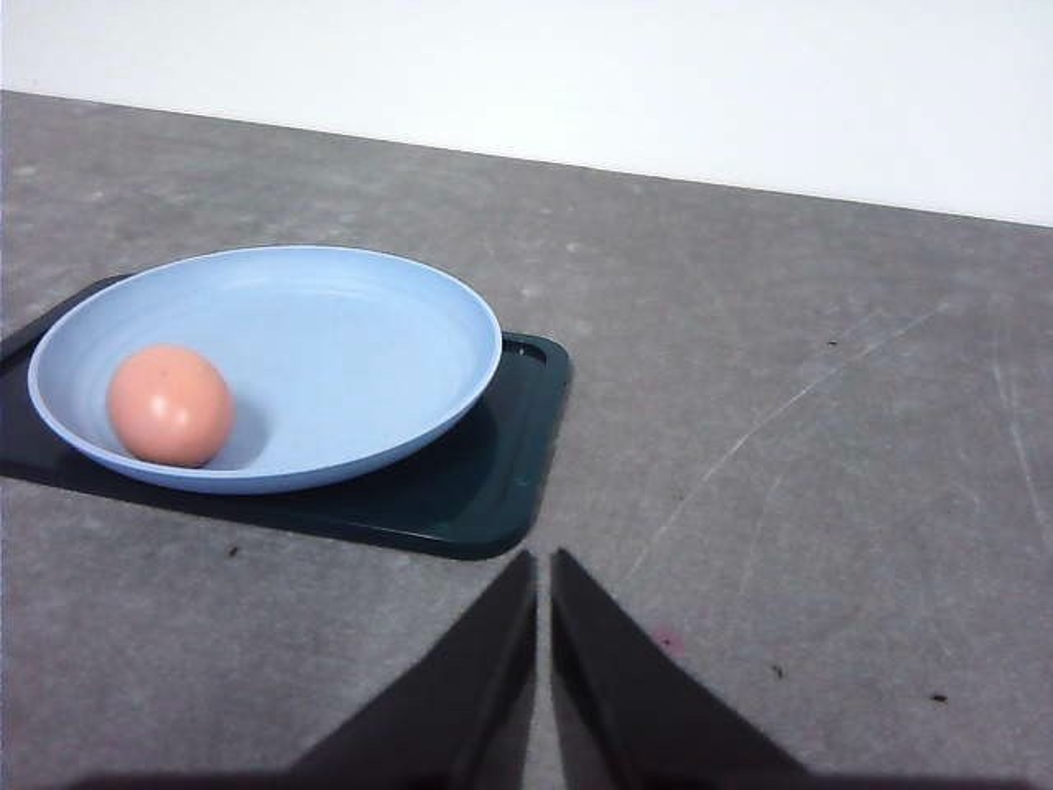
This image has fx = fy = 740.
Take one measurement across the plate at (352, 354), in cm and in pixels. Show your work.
True size ≈ 18.8 cm
Opposite edges: (30, 370), (494, 370)
Size in the image = 494 - 30 = 464 px
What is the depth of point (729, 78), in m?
0.645
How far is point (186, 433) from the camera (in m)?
0.276
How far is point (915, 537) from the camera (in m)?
0.312
